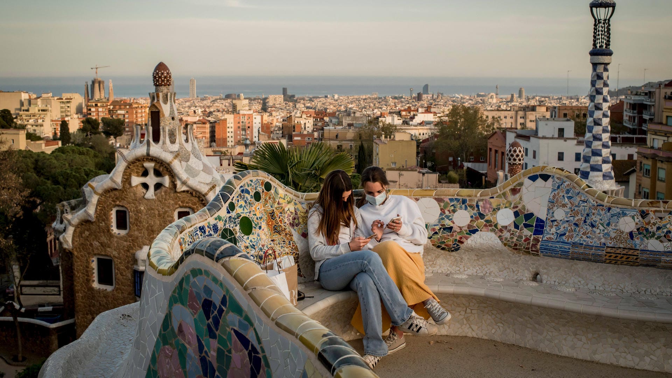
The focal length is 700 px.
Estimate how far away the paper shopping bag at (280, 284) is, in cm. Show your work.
Edges: (265, 270), (291, 300)
Physical size ≈ 21.2 cm
Size in pixels = √((291 − 265)² + (300 − 270)²) = 40 px
Depth = focal length × physical size ÷ size in pixels = 700 × 21.2 ÷ 40 = 371.0 cm
